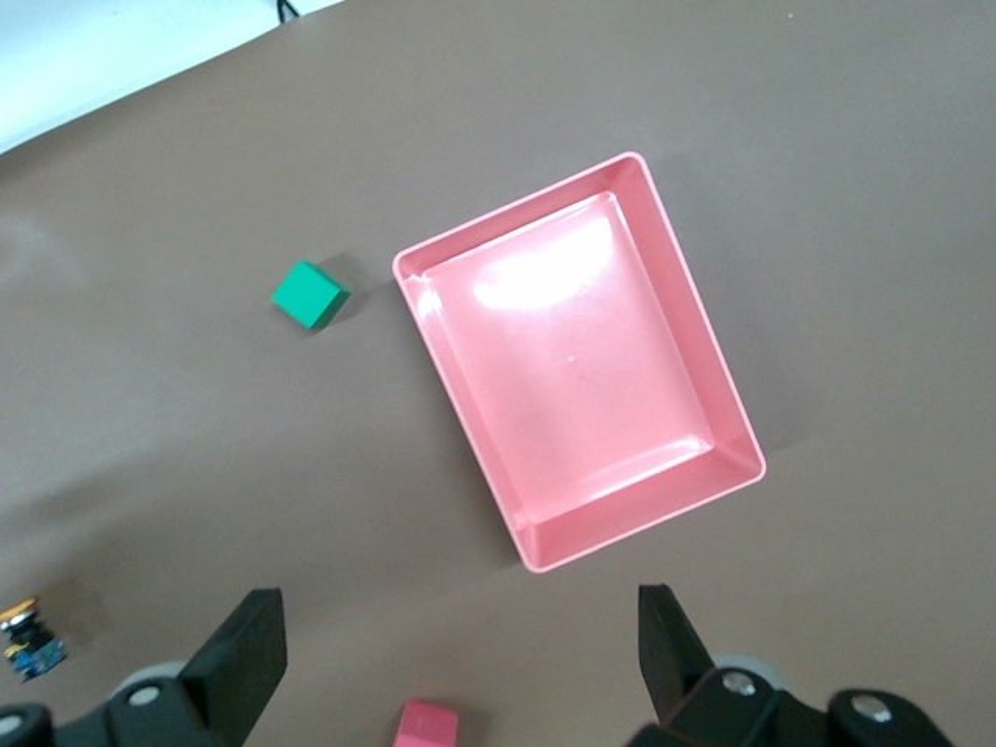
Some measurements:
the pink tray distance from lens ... 62.5 cm
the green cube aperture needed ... 5.5 cm
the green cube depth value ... 57.7 cm
